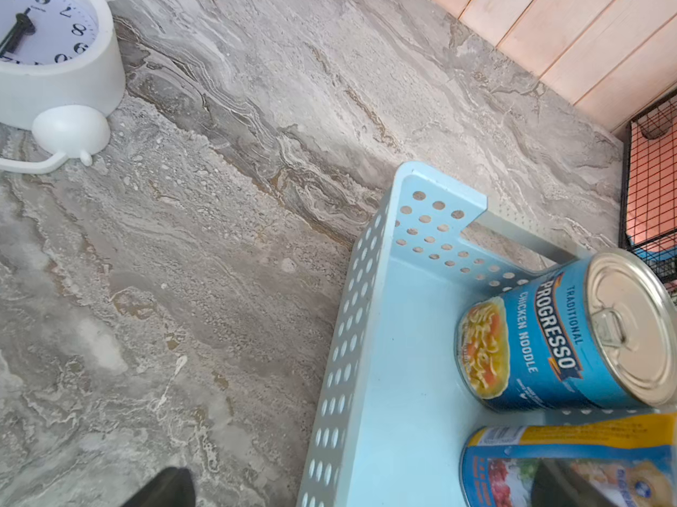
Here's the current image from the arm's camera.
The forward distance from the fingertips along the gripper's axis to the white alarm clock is 0.162 m.
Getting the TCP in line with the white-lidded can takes 0.114 m right and 0.056 m down.
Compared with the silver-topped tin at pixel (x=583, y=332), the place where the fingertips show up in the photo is lower.
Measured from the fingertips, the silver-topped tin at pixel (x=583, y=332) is 0.147 m away.
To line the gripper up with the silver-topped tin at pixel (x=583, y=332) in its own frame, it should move 0.113 m right and 0.023 m down.
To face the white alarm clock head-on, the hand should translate 0.186 m left and 0.105 m up.
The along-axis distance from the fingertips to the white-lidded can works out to 0.033 m.
